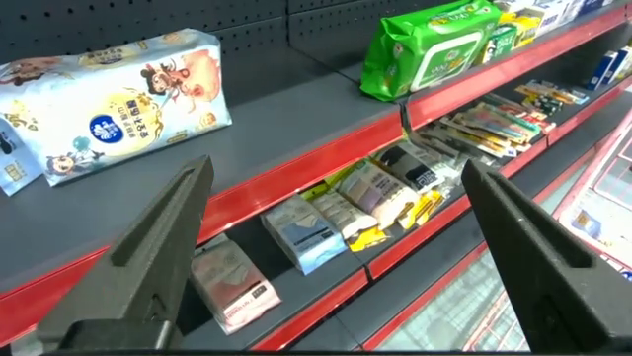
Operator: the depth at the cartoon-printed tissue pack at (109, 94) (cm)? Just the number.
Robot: 33.3
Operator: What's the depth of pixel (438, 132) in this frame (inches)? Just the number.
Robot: 41.7
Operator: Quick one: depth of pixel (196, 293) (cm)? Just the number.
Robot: 70.1
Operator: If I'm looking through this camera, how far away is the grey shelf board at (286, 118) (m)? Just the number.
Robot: 0.445
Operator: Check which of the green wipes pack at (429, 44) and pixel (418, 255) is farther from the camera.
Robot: pixel (418, 255)
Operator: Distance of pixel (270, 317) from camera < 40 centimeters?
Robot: no
